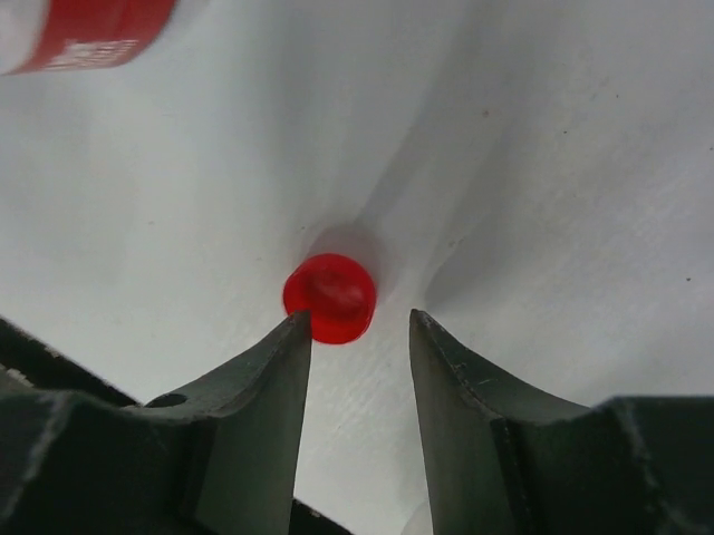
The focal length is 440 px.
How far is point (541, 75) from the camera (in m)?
0.116
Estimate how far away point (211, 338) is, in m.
0.188
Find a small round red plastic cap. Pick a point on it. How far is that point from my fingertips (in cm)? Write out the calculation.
Where the fingertips would meet: at (358, 320), depth ≈ 14.9 cm
Small round red plastic cap: at (330, 287), depth ≈ 15.6 cm
Forward = object depth − fingertip depth = 15.6 − 14.9 = 0.7 cm
Right of the fingertips ≈ -1.0 cm
Down from the fingertips ≈ -1.1 cm
Total distance = √(forward² + right² + down²) = √(0.7² + (-1.0)² + (-1.1)²) = 1.6 cm
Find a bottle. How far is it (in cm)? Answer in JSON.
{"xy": [46, 33], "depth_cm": 7.8}
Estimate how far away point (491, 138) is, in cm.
12.5
